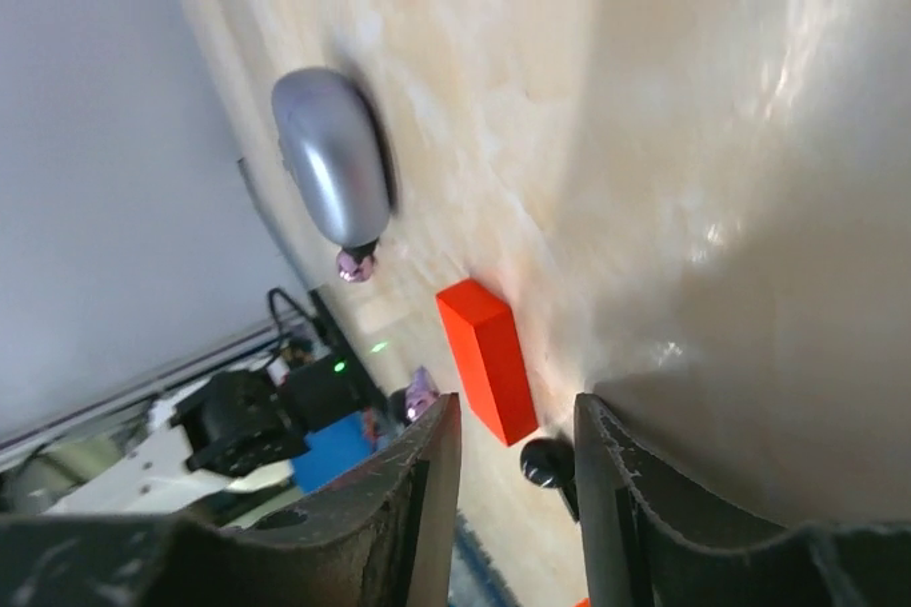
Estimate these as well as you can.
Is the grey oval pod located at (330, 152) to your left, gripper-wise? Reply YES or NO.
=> YES
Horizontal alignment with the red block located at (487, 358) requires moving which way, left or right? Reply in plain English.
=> In this image, the red block located at (487, 358) sits on the gripper's left.
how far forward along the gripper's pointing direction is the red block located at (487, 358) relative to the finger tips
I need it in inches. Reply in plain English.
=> The along-axis distance from the fingertips to the red block located at (487, 358) works out to 0.8 inches.
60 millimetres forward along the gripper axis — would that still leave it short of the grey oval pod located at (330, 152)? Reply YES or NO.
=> YES
